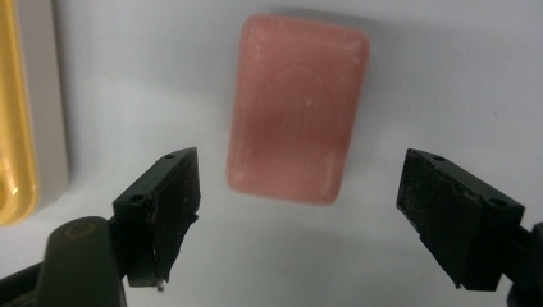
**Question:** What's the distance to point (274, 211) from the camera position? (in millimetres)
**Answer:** ~159 millimetres

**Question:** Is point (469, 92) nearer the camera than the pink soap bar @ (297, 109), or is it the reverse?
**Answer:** the pink soap bar @ (297, 109)

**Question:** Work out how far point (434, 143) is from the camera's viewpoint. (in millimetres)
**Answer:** ~144 millimetres

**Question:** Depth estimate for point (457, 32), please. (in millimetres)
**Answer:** ~130 millimetres

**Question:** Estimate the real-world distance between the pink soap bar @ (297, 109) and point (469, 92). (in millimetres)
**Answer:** ~91 millimetres

